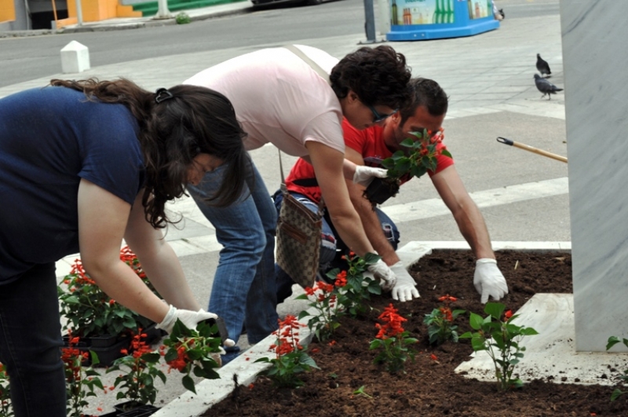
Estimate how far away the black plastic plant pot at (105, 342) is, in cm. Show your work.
Endpoints: (90, 342), (118, 340)
Actual size ≈ 13.1 cm
Apparent size = √((118 − 90)² + (342 − 340)²) = 28 px
Focal length ≈ 840 px
Distance = focal length × actual size ÷ apparent size = 840 × 13.1 ÷ 28 = 393.0 cm
